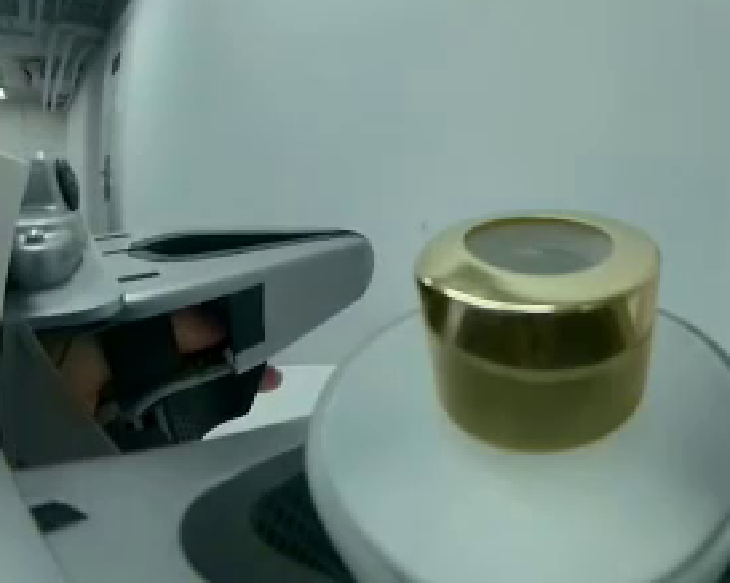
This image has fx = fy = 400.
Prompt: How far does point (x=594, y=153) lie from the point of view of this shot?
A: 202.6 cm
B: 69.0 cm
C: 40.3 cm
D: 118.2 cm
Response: C

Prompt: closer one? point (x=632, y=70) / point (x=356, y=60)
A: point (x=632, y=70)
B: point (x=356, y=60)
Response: A

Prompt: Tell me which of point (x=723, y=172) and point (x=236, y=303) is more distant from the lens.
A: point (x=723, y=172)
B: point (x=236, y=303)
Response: A

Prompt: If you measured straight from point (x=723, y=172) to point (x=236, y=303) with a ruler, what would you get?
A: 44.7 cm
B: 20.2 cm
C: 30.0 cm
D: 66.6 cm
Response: A

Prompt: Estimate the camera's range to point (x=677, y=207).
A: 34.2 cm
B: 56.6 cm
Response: A

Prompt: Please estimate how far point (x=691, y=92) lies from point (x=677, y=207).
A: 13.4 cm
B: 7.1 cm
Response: A

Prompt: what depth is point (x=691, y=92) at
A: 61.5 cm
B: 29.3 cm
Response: B

